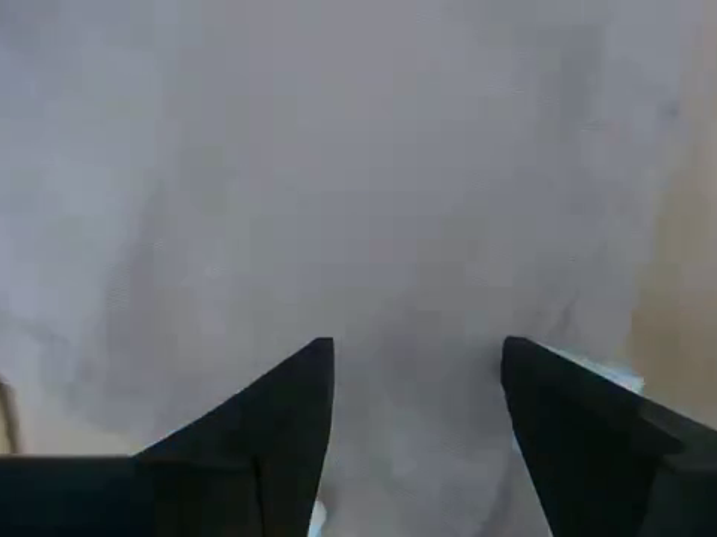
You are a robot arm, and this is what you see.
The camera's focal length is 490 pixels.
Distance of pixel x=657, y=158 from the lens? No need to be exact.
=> 10 cm.
